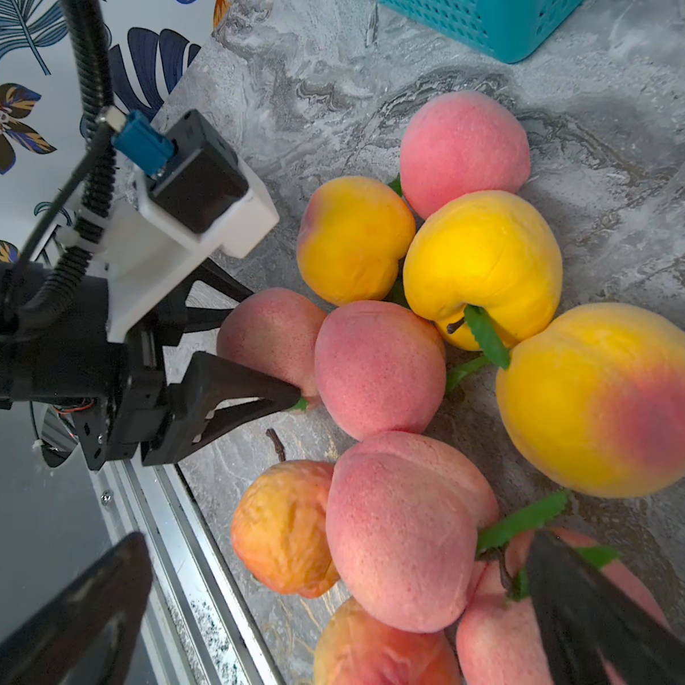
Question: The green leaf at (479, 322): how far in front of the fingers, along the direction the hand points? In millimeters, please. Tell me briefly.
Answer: 106 mm or so.

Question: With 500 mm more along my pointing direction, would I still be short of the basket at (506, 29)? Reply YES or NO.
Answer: NO

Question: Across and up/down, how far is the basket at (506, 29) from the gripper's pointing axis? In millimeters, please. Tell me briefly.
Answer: Move 107 mm to the right and 144 mm up.

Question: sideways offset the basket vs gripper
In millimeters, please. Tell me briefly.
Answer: That's 107 mm to the right.

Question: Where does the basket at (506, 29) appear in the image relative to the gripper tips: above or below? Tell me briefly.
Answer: In the image, the basket at (506, 29) is above the gripper tips.

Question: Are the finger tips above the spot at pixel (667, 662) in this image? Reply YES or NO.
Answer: YES.

